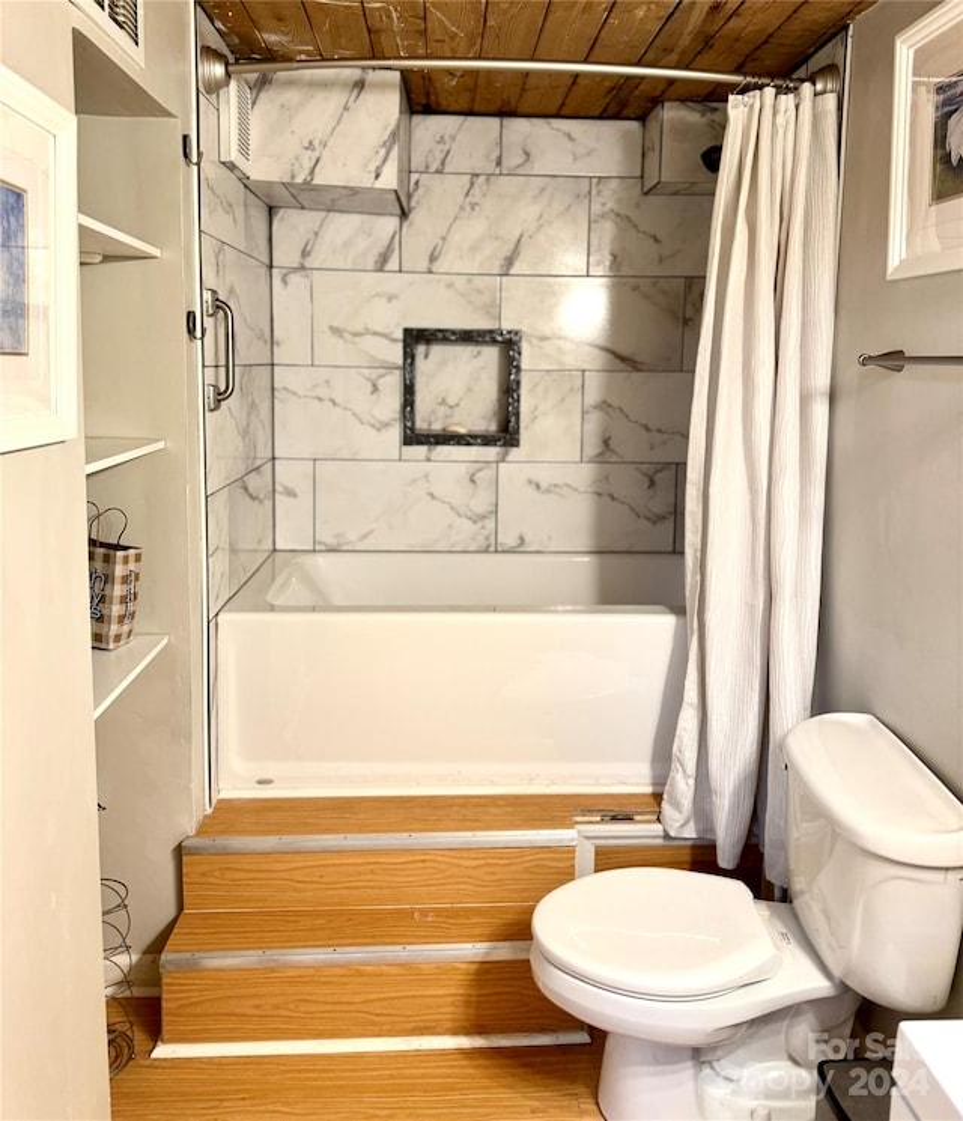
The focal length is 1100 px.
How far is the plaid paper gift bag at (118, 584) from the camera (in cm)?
235.9
